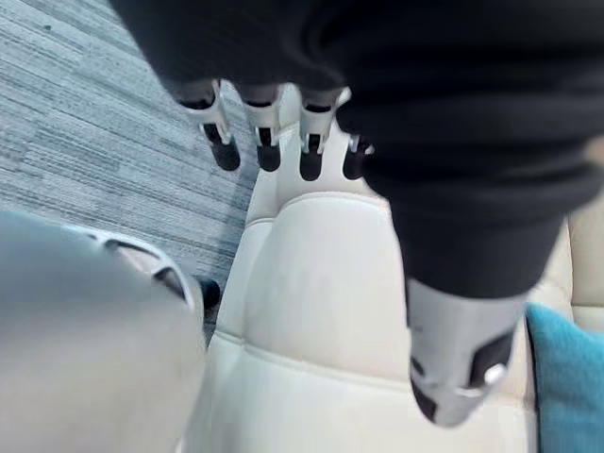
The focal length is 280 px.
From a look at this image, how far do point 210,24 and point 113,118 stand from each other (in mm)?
624

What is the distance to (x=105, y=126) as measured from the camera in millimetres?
529

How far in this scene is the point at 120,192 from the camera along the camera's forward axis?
51.9 cm

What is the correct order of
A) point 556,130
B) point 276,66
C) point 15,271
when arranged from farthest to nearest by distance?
point 15,271 → point 276,66 → point 556,130

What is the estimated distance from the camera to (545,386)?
1.059 ft

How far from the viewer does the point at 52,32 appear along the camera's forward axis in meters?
0.522

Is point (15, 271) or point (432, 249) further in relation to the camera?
point (15, 271)

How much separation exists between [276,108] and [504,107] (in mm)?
124

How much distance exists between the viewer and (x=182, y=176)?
57.7 centimetres

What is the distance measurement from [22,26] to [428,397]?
2.674ft

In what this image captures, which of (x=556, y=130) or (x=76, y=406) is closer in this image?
(x=556, y=130)

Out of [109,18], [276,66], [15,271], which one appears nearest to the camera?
[276,66]

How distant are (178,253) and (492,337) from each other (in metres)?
0.569

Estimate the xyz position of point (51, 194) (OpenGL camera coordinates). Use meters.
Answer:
(-0.427, 0.068, -0.472)

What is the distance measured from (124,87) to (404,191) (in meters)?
0.694

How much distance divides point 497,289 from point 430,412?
0.147 feet

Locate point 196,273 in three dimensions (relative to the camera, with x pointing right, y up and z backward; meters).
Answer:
(-0.219, -0.073, -0.556)

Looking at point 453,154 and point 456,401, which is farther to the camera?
point 456,401

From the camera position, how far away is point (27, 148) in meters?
0.470

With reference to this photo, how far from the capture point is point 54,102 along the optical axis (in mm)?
501

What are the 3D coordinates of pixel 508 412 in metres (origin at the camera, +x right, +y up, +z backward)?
(0.208, -0.185, -0.297)

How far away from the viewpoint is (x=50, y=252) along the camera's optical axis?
6.24 inches

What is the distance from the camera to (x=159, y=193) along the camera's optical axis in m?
0.549
